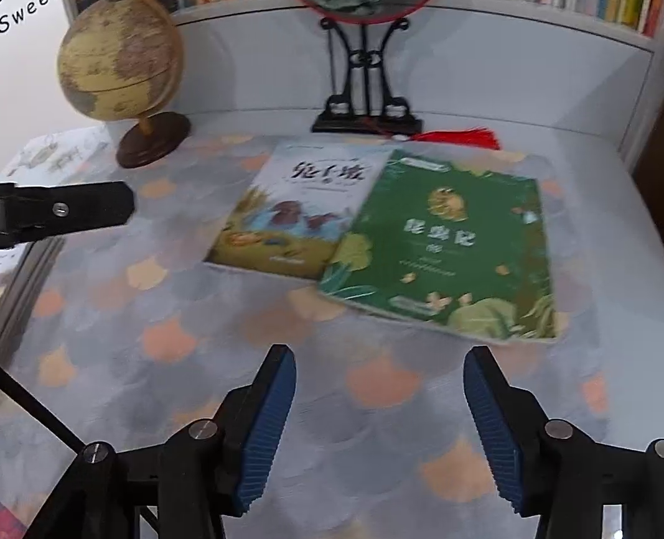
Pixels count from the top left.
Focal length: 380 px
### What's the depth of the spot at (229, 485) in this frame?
The range from the camera to the spot at (229, 485) is 6.7 cm.

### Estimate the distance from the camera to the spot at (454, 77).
The spot at (454, 77) has a depth from the camera of 47.4 cm.

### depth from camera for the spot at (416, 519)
From where the picture was taken, the spot at (416, 519) is about 21.2 cm away.

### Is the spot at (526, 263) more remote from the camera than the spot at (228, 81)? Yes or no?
No.

